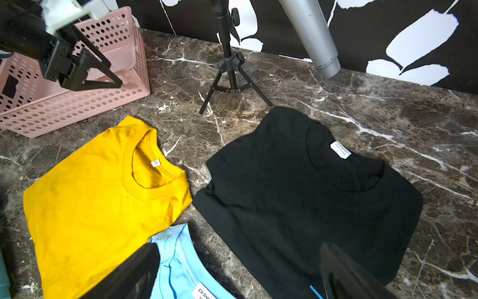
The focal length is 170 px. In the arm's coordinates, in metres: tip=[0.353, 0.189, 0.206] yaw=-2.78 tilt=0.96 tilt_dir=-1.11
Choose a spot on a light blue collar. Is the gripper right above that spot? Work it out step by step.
Light blue collar: pixel (178, 268)
Spot straight below the gripper: (253, 248)
Gap right in the image: about -0.109 m
Gap up in the image: about -0.025 m
Image right, in the arm's axes = (cos(yaw), sin(yaw)) = (cos(-2.78), sin(-2.78)) = (-0.935, -0.354)
Image up, in the arm's axes = (-sin(yaw), cos(yaw)) = (0.354, -0.935)
Move = gap right * image right + gap up * image up = -0.109 * (-0.935, -0.354) + (-0.025) * (0.354, -0.935) = (0.093, 0.062) m
New position = tip + move = (0.353, 0.189) + (0.093, 0.062) = (0.446, 0.251) m
Length of the move = sqrt(0.093^2 + 0.062^2) = 0.112 m
Lined up (within 0.02 m)? 0.112 >= 0.02, so no
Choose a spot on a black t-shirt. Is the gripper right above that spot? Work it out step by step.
Black t-shirt: pixel (297, 197)
Spot straight below the gripper: (253, 248)
Gap right in the image: about 0.074 m
Gap up in the image: about 0.069 m
Image right, in the arm's axes = (cos(yaw), sin(yaw)) = (cos(-2.78), sin(-2.78)) = (-0.935, -0.354)
Image up, in the arm's axes = (-sin(yaw), cos(yaw)) = (0.354, -0.935)
Move = gap right * image right + gap up * image up = 0.074 * (-0.935, -0.354) + 0.069 * (0.354, -0.935) = (-0.045, -0.091) m
New position = tip + move = (0.353, 0.189) + (-0.045, -0.091) = (0.308, 0.098) m
Length of the move = sqrt((-0.045)^2 + (-0.091)^2) = 0.102 m
Lined up (within 0.02 m)? 0.102 >= 0.02, so no
